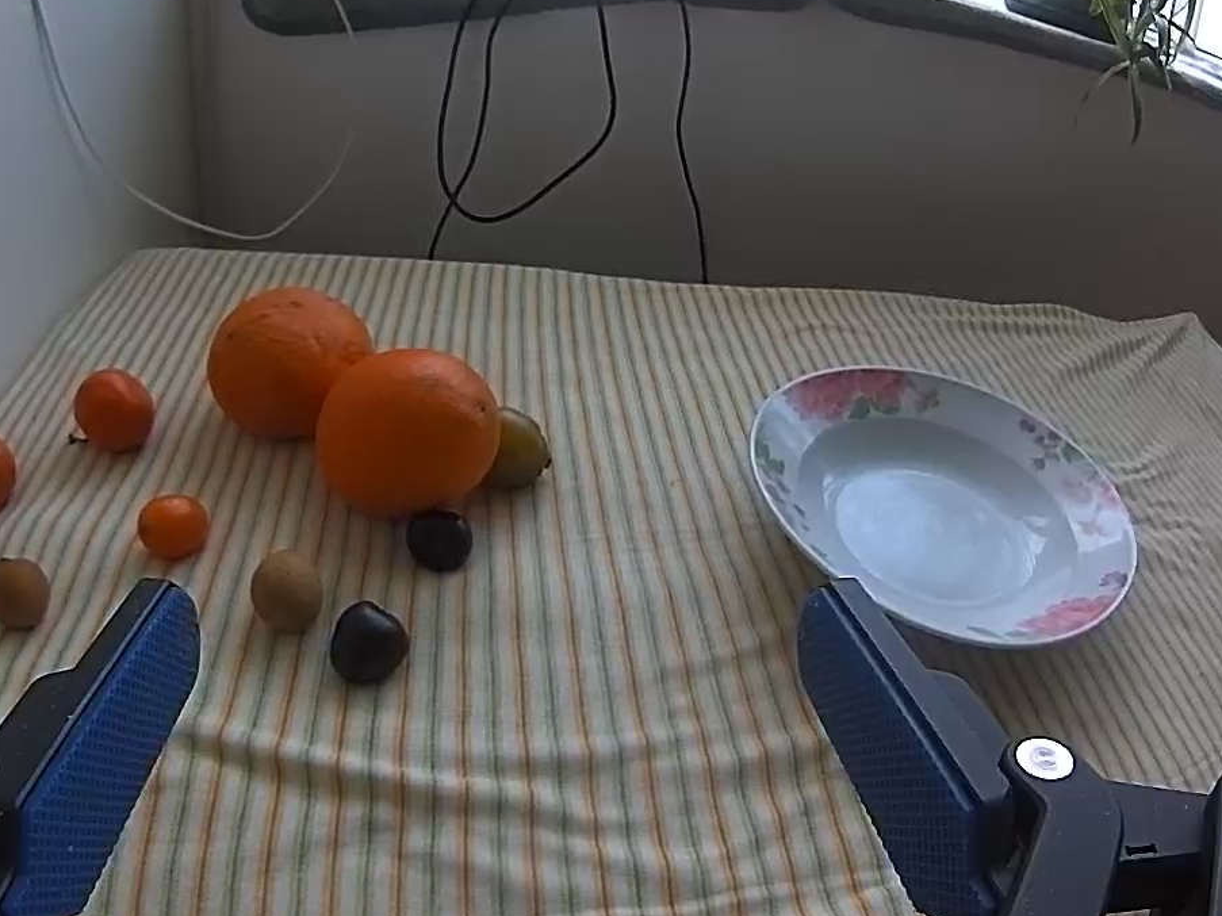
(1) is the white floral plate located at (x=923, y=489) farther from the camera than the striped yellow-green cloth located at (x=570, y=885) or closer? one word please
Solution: farther
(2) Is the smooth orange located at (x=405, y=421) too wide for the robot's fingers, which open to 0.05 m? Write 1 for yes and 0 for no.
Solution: 1
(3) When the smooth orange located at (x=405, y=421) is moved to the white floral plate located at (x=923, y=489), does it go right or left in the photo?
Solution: right
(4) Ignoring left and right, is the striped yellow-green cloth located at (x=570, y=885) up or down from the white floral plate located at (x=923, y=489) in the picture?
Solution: down
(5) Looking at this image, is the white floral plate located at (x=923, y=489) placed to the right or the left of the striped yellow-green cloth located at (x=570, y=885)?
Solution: right
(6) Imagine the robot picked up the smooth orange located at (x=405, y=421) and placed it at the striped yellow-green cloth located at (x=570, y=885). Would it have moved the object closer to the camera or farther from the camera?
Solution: closer
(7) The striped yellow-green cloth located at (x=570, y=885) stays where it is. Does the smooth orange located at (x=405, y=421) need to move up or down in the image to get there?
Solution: down
